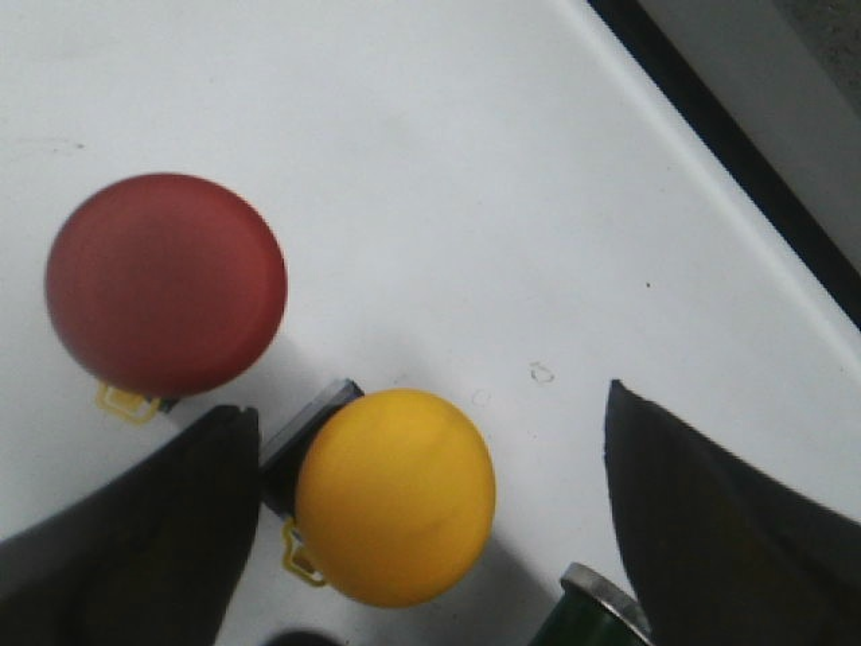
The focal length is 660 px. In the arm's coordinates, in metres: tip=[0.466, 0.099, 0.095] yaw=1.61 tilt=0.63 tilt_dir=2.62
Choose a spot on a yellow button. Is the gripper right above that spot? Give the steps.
Yellow button: pixel (396, 491)
Going straight down, the gripper lands at: (414, 479)
Offset right in the picture ≈ -0.004 m
Offset up in the picture ≈ -0.002 m
Picture right, in the arm's axes = (cos(yaw), sin(yaw)) = (cos(1.61), sin(1.61)) = (-0.039, 0.999)
Picture up, in the arm's axes = (-sin(yaw), cos(yaw)) = (-0.999, -0.039)
Move = offset right · picture right + offset up · picture up = -0.004 · (-0.039, 0.999) + (-0.002) · (-0.999, -0.039) = (0.002, -0.004) m
Target = tip + move = (0.466, 0.099) + (0.002, -0.004) = (0.468, 0.095) m
Distance to move = √(0.002² + (-0.004)²) = 0.004 m
Lined up (within 0.02 m)? 0.004 < 0.02, so yes
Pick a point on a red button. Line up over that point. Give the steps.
Red button: pixel (166, 279)
Going straight down, the gripper lands at: (414, 479)
Offset right in the picture ≈ -0.046 m
Offset up in the picture ≈ 0.034 m
Picture right, in the arm's axes = (cos(yaw), sin(yaw)) = (cos(1.61), sin(1.61)) = (-0.039, 0.999)
Picture up, in the arm's axes = (-sin(yaw), cos(yaw)) = (-0.999, -0.039)
Move = offset right · picture right + offset up · picture up = -0.046 · (-0.039, 0.999) + 0.034 · (-0.999, -0.039) = (-0.032, -0.047) m
Target = tip + move = (0.466, 0.099) + (-0.032, -0.047) = (0.434, 0.052) m
Distance to move = √((-0.032)² + (-0.047)²) = 0.057 m
Lined up before the move (within 0.02 m)? 0.057 ≥ 0.02, so no
